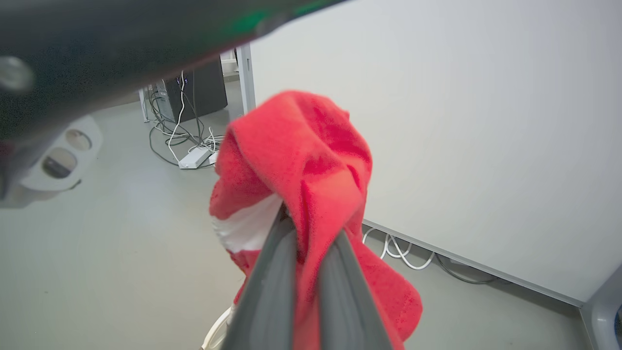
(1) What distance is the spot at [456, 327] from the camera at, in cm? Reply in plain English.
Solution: Relative to the camera, the spot at [456, 327] sits at a depth of 52.2 centimeters.
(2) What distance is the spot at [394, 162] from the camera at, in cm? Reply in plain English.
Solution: Relative to the camera, the spot at [394, 162] sits at a depth of 58.8 centimeters.
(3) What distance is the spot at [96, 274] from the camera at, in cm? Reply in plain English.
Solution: Relative to the camera, the spot at [96, 274] sits at a depth of 63.7 centimeters.
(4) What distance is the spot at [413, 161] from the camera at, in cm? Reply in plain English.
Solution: Relative to the camera, the spot at [413, 161] sits at a depth of 56.1 centimeters.
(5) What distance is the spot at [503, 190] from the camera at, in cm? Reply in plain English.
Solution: Relative to the camera, the spot at [503, 190] sits at a depth of 48.2 centimeters.
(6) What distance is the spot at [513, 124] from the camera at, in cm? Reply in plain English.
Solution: Relative to the camera, the spot at [513, 124] sits at a depth of 42.8 centimeters.
